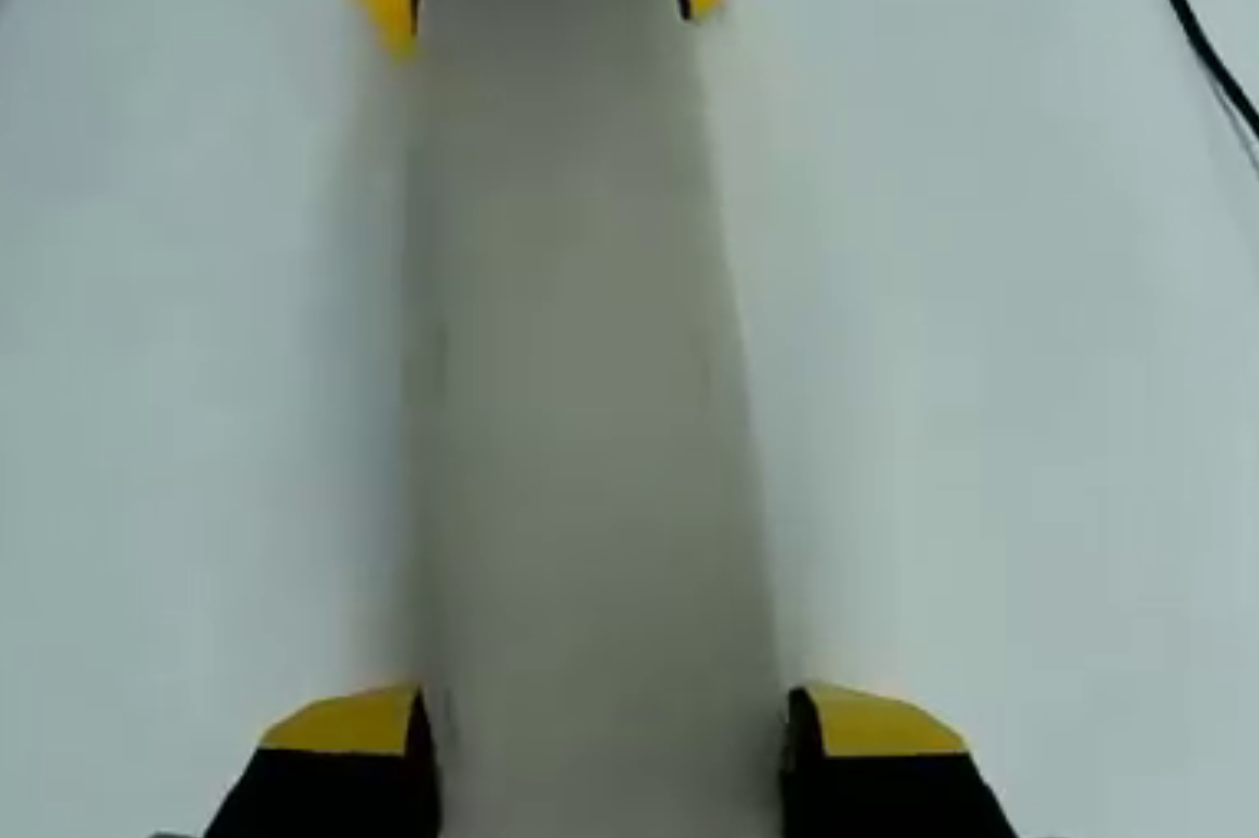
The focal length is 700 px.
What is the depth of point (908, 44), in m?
0.159
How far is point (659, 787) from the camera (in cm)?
8.6
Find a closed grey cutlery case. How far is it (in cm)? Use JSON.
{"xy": [586, 409], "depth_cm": 9.9}
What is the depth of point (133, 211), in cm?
14.6
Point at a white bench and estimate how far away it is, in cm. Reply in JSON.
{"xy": [100, 343], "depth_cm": 13.7}
